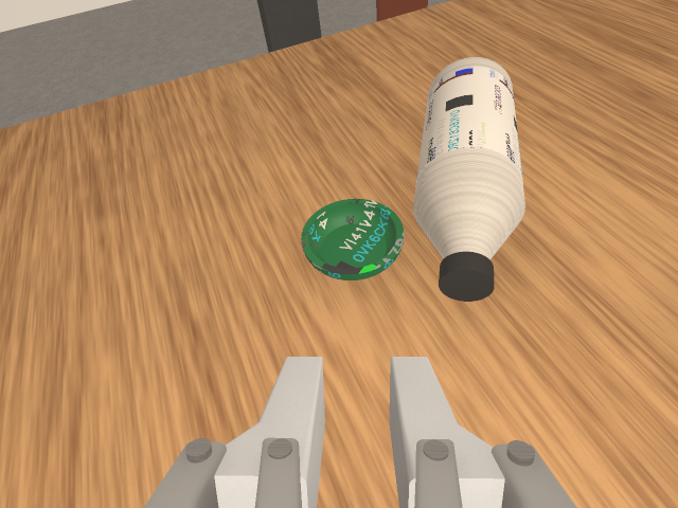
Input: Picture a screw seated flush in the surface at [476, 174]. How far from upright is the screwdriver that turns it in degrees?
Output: 28
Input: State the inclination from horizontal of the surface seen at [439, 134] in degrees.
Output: 41
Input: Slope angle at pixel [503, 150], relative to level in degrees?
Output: 31
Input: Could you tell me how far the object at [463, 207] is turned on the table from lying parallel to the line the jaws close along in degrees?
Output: 79
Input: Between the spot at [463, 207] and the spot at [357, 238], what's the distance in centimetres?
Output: 9
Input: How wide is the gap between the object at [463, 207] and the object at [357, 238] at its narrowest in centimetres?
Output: 1
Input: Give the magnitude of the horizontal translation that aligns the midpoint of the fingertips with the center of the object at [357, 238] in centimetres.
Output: 15
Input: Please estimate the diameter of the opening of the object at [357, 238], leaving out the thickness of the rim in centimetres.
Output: 6
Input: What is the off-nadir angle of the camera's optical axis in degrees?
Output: 41
